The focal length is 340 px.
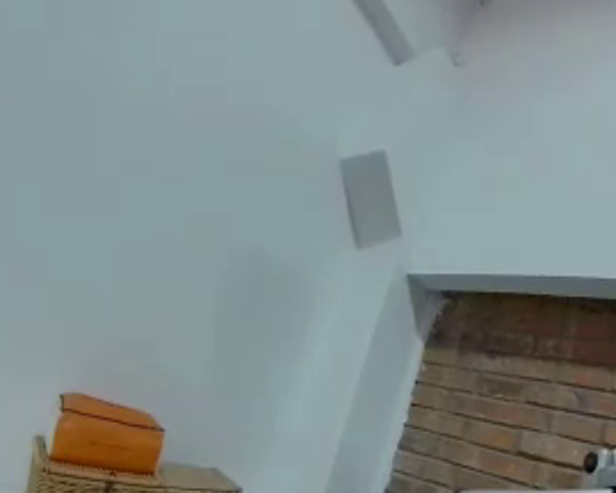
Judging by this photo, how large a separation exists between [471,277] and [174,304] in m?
0.572

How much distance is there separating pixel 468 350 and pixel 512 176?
0.431 metres

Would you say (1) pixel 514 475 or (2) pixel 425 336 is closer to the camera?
(1) pixel 514 475

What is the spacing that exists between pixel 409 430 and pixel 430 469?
10.4 cm

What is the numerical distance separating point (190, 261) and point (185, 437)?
30.3 cm

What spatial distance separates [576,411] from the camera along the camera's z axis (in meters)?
0.453

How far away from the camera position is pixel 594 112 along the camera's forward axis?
2.300 feet

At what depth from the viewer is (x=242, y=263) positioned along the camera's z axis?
676 millimetres

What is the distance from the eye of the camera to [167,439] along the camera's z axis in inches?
21.03

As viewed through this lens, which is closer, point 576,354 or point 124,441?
point 124,441

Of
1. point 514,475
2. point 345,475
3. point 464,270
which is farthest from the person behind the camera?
point 464,270

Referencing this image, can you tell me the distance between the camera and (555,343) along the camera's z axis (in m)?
0.557

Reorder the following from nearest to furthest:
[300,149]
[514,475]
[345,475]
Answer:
[514,475]
[345,475]
[300,149]

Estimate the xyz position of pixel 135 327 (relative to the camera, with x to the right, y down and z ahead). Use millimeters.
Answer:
(-275, 112, 537)

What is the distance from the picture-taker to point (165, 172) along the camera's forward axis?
1.951ft

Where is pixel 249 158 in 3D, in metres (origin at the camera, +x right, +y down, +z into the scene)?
(-0.112, -0.168, 0.702)

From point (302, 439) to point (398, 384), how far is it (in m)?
0.247

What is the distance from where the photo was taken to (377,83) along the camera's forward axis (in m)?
0.956

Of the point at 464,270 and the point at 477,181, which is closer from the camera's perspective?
the point at 464,270

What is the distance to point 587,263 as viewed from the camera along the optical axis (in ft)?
1.690

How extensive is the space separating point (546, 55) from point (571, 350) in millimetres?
966

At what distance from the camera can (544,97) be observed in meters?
0.841

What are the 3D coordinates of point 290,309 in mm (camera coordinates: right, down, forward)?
(-38, 128, 726)
